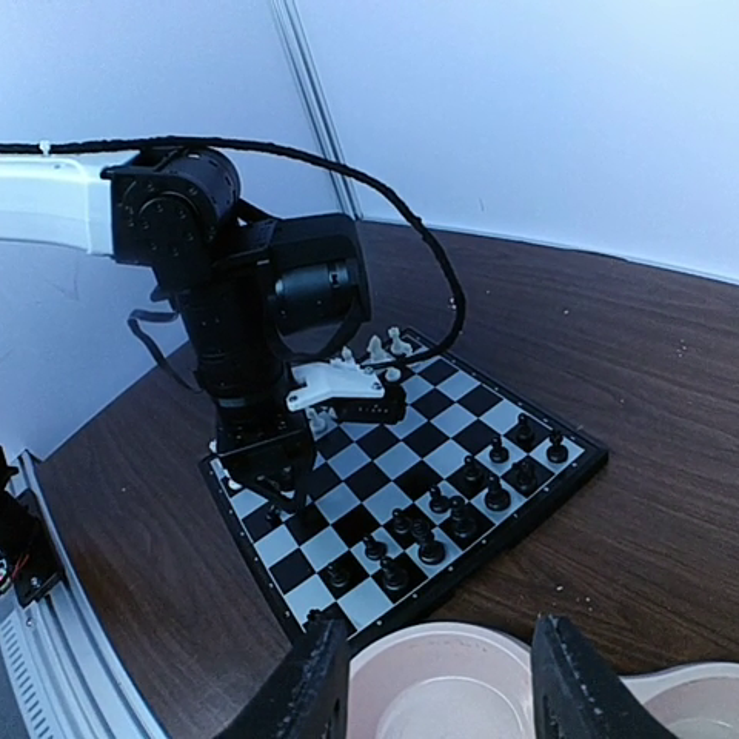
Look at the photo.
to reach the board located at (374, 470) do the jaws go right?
No.

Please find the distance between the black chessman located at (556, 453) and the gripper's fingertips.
32.5 centimetres.

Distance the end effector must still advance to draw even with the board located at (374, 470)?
30.4 centimetres.

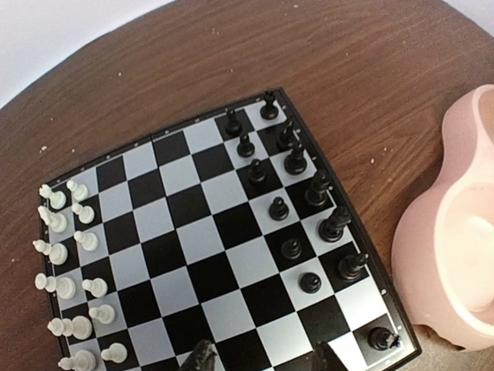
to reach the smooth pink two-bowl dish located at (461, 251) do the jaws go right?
Yes.

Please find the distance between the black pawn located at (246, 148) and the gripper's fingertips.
18.4 centimetres.

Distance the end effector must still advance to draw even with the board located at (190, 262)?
11.5 centimetres.

